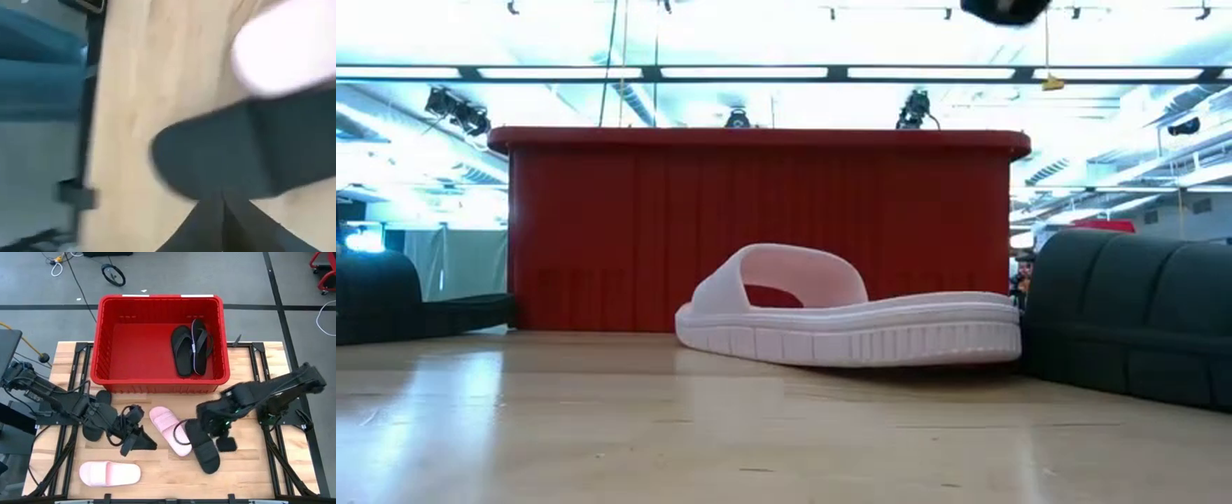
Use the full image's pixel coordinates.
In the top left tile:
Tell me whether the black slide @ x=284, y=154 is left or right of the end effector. Right
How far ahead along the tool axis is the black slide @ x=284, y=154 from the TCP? 17.1 centimeters
